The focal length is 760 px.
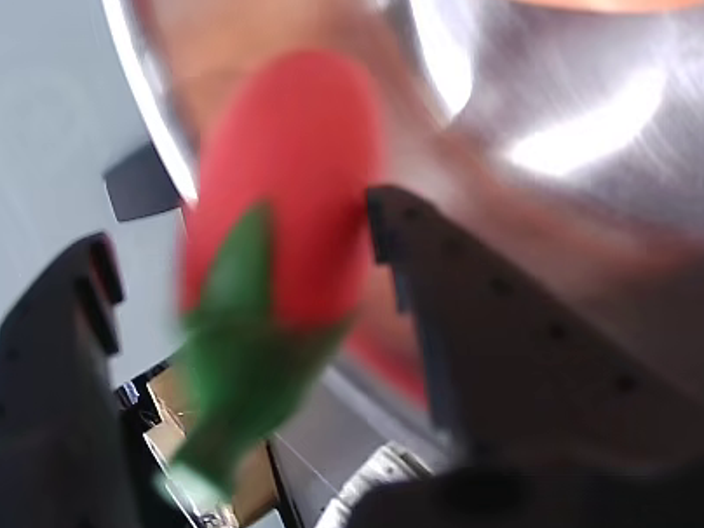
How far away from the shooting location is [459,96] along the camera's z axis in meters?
0.24

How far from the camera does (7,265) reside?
0.43 meters

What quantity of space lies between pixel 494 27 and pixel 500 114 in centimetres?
2.8

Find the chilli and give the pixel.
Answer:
[286,196]

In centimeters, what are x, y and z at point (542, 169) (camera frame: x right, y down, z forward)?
(5.9, -2.9, 22.7)

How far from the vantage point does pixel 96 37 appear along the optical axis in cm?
40.3

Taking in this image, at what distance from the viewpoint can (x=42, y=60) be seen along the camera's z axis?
1.276ft

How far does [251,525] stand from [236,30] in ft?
2.08

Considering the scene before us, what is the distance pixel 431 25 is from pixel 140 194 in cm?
28.2

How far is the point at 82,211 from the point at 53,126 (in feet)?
0.21

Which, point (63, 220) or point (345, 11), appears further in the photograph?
point (63, 220)

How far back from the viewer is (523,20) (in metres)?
0.21

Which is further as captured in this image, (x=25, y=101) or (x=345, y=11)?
(x=25, y=101)

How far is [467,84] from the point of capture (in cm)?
23.3

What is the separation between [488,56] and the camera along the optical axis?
225 mm

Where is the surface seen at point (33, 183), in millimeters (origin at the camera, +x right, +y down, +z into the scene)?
(-195, -49, 423)

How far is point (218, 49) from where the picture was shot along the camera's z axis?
0.22 metres

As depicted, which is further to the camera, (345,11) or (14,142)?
(14,142)
